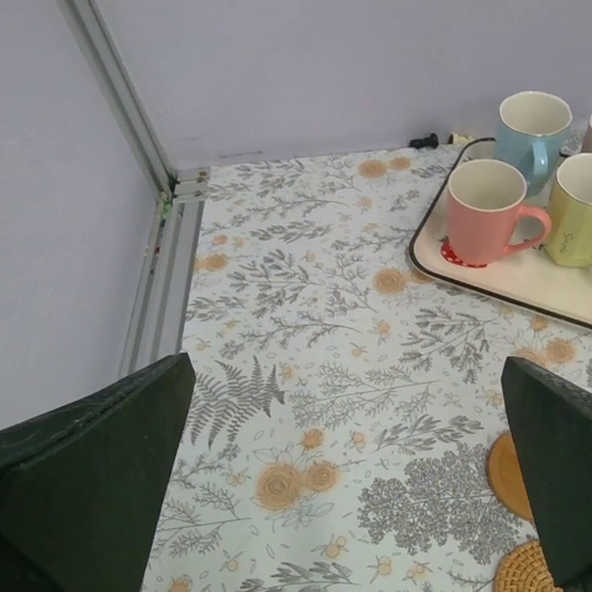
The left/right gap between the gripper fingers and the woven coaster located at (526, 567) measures 14.8 centimetres right.
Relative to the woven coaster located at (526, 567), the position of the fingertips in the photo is higher.
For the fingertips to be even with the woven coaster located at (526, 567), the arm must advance 3.2 centimetres.
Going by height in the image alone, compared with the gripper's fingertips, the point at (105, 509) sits lower.
